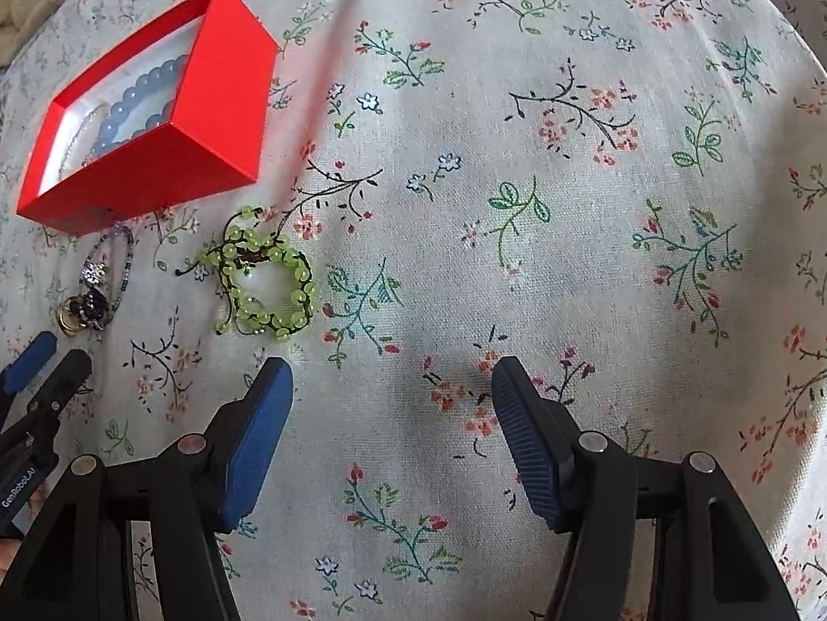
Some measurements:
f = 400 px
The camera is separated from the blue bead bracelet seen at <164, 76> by 16.2 cm.
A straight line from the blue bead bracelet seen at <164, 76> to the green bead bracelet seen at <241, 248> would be 10.4 cm long.
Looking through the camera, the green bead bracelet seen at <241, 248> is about 15.9 cm away.
